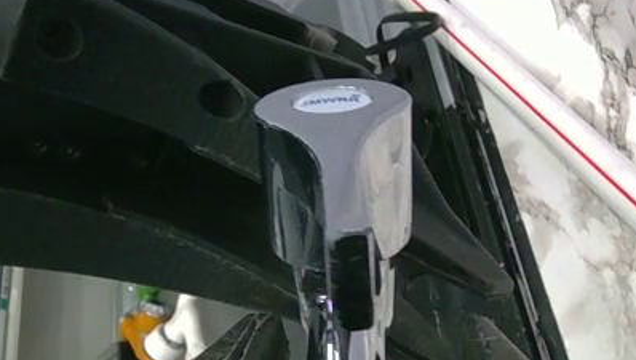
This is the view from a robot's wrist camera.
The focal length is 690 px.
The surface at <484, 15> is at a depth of 50cm.
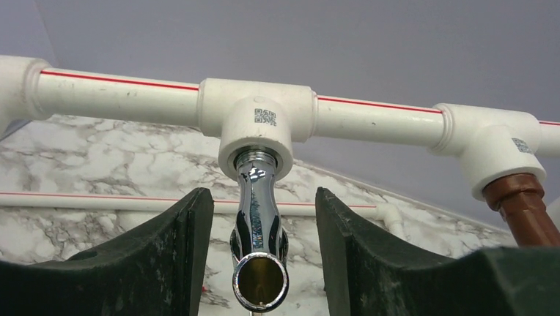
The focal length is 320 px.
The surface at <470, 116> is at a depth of 19cm.
